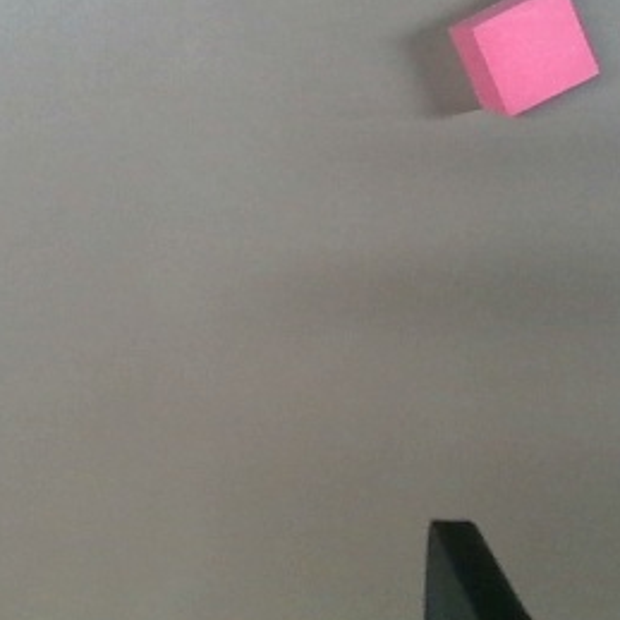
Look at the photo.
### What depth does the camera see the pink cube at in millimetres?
About 548 mm.

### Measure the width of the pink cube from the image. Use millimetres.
The pink cube: about 69 mm.

